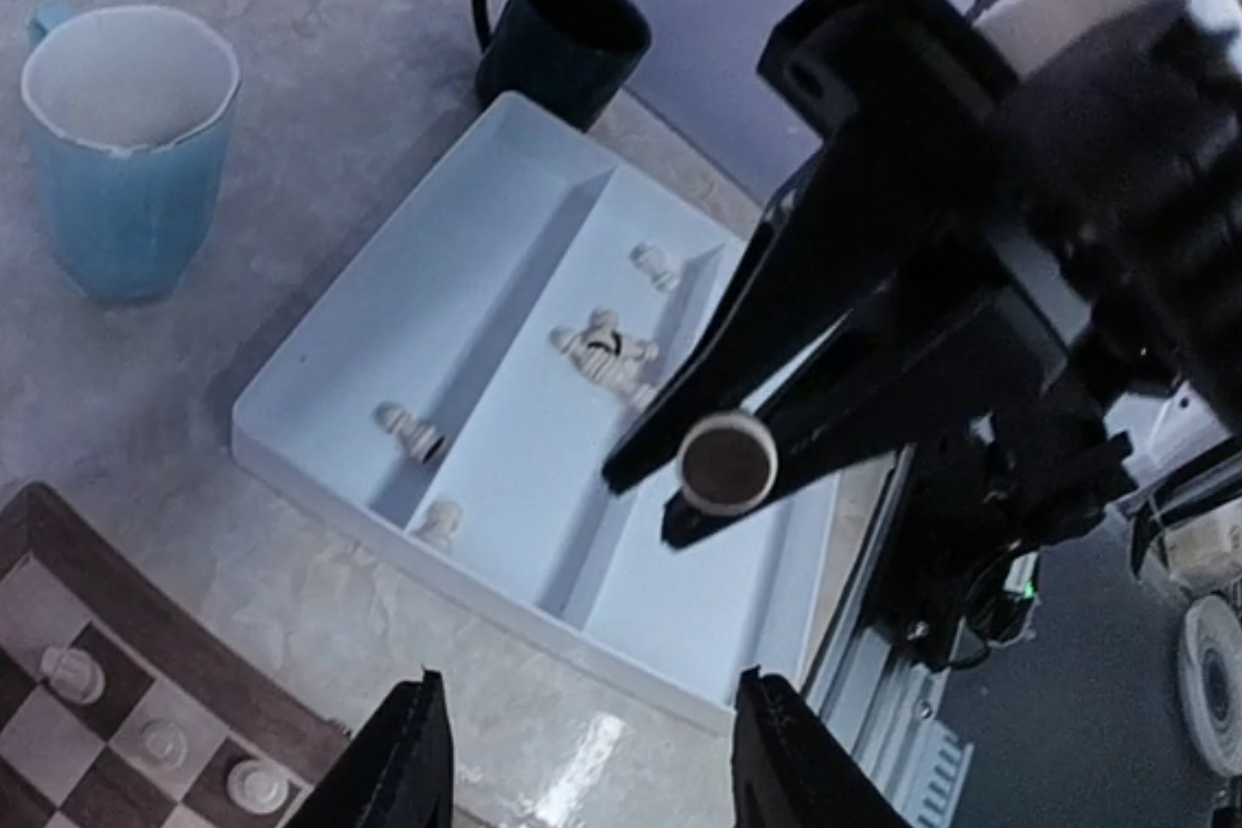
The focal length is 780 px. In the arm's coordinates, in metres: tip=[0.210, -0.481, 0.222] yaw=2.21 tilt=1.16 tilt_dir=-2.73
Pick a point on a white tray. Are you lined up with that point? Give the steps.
White tray: pixel (513, 242)
Where the gripper would land if lowered straight down: (334, 776)
Error right in the image ≈ 0.059 m
Error up in the image ≈ 0.279 m
Image right, in the arm's axes = (cos(yaw), sin(yaw)) = (cos(2.21), sin(2.21)) = (-0.597, 0.803)
Image up, in the arm's axes = (-sin(yaw), cos(yaw)) = (-0.803, -0.597)
Move = error right × image right + error up × image up = 0.059 × (-0.597, 0.803) + 0.279 × (-0.803, -0.597) = (-0.259, -0.119) m
Target = tip + move = (0.210, -0.481) + (-0.259, -0.119) = (-0.049, -0.600) m
Length of the move = √((-0.259)² + (-0.119)²) = 0.285 m
Lined up (within 0.02 m)? 0.285 ≥ 0.02, so no
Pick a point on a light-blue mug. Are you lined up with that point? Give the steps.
Light-blue mug: pixel (128, 86)
Where the gripper would land if lowered straight down: (334, 776)
Error right in the image ≈ -0.143 m
Error up in the image ≈ 0.230 m
Image right, in the arm's axes = (cos(yaw), sin(yaw)) = (cos(2.21), sin(2.21)) = (-0.597, 0.803)
Image up, in the arm's axes = (-sin(yaw), cos(yaw)) = (-0.803, -0.597)
Move = error right × image right + error up × image up = -0.143 × (-0.597, 0.803) + 0.230 × (-0.803, -0.597) = (-0.099, -0.252) m
Target = tip + move = (0.210, -0.481) + (-0.099, -0.252) = (0.111, -0.733) m
Length of the move = √((-0.099)² + (-0.252)²) = 0.271 m
Lined up (within 0.02 m)? 0.271 ≥ 0.02, so no
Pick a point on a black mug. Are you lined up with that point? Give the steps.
Black mug: pixel (542, 44)
Where the gripper would land if lowered straight down: (334, 776)
Error right in the image ≈ 0.042 m
Error up in the image ≈ 0.365 m
Image right, in the arm's axes = (cos(yaw), sin(yaw)) = (cos(2.21), sin(2.21)) = (-0.597, 0.803)
Image up, in the arm's axes = (-sin(yaw), cos(yaw)) = (-0.803, -0.597)
Move = error right × image right + error up × image up = 0.042 × (-0.597, 0.803) + 0.365 × (-0.803, -0.597) = (-0.318, -0.184) m
Target = tip + move = (0.210, -0.481) + (-0.318, -0.184) = (-0.108, -0.665) m
Length of the move = √((-0.318)² + (-0.184)²) = 0.367 m
Lined up (within 0.02 m)? 0.367 ≥ 0.02, so no
